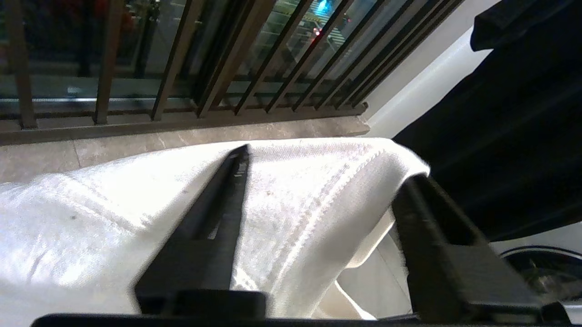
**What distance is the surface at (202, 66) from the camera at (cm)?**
77.5 cm.

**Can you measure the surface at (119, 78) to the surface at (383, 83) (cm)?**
My estimate is 104.3 cm.

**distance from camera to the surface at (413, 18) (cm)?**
The surface at (413, 18) sits about 98.6 cm away.

